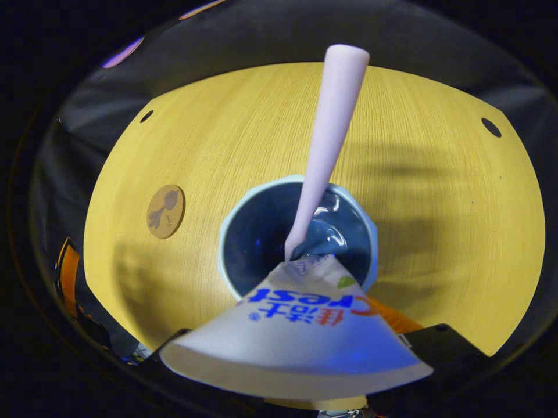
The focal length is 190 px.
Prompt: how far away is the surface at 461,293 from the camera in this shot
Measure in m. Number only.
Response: 0.113

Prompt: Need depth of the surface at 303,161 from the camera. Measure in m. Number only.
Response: 0.206

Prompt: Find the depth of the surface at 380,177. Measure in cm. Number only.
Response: 17.8

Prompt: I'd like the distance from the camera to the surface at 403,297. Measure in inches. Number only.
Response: 5.4

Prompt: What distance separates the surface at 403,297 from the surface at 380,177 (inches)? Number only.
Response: 5.9

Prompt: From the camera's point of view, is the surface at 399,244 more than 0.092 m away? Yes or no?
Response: Yes

